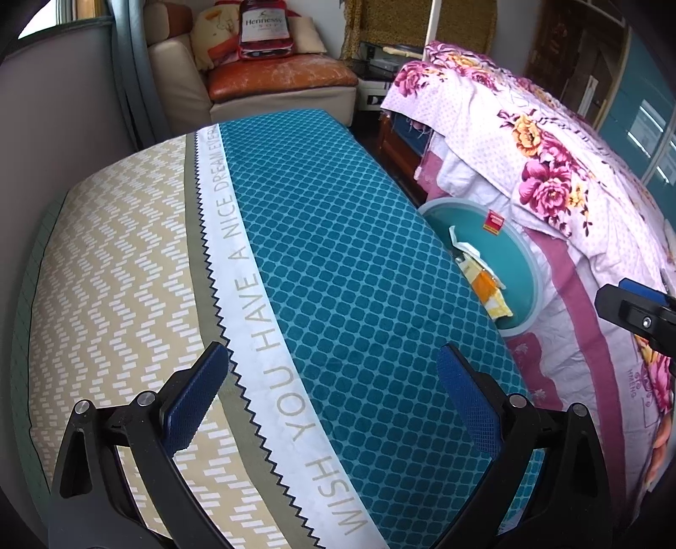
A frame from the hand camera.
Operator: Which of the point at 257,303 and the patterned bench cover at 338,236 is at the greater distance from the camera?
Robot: The patterned bench cover at 338,236, it's more distant.
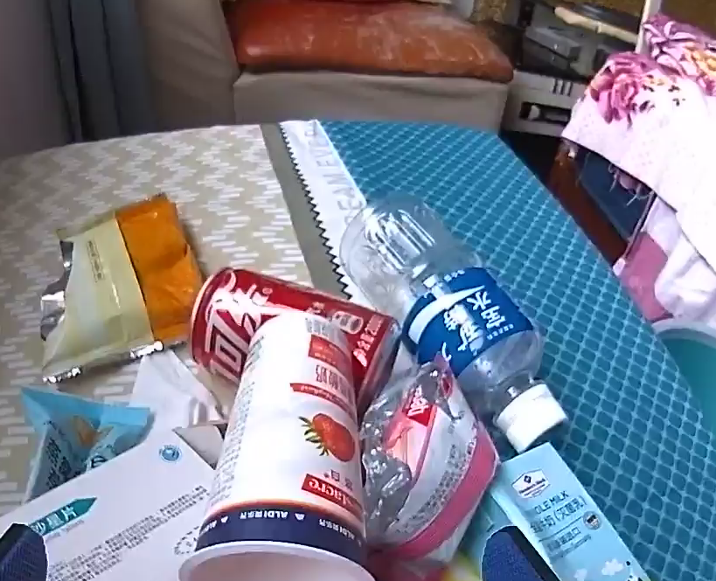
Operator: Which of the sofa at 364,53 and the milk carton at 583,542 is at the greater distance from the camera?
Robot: The sofa, it's more distant.
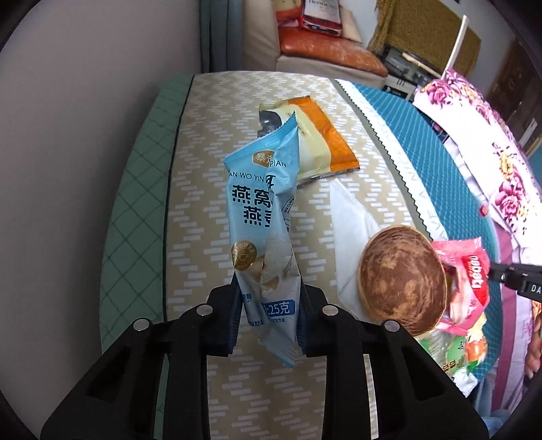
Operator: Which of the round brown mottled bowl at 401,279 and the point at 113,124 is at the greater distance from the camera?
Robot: The point at 113,124, it's more distant.
